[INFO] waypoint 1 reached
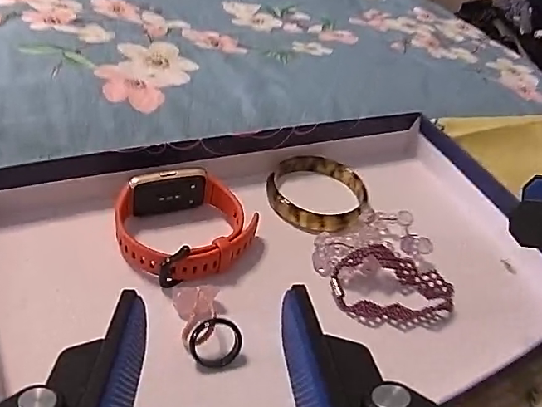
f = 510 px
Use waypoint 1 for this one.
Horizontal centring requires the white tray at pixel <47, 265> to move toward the right.
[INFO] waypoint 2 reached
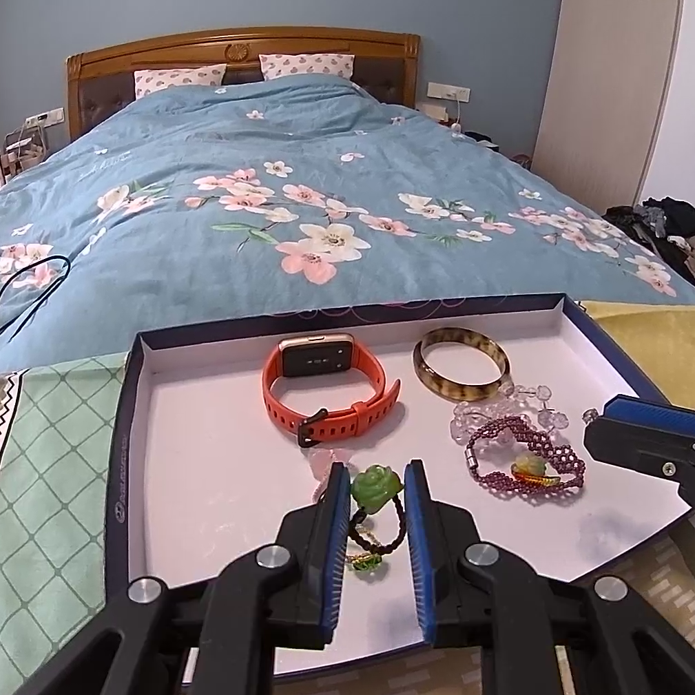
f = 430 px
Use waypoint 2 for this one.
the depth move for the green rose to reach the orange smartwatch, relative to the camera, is farther
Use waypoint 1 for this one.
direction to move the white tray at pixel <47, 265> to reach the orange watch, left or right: right
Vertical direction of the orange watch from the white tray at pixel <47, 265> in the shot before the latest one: up
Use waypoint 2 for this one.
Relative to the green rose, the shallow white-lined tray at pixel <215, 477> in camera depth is farther.
